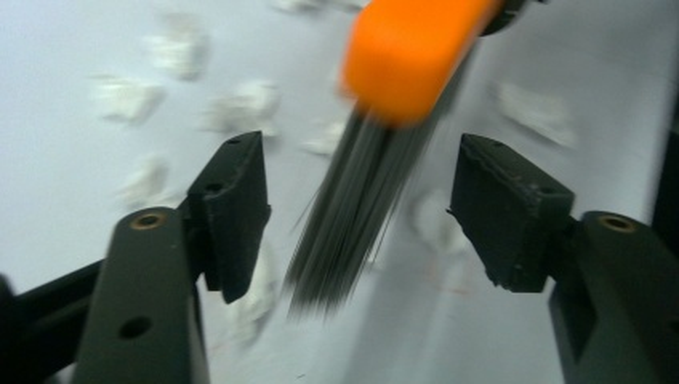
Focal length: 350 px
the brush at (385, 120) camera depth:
11.5 cm.
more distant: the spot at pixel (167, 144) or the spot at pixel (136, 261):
The spot at pixel (167, 144).
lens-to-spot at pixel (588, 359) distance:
6.1 cm.
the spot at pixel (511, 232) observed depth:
8.3 cm.
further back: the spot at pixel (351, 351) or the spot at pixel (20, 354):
The spot at pixel (351, 351).
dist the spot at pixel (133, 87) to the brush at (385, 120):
21.4 cm.
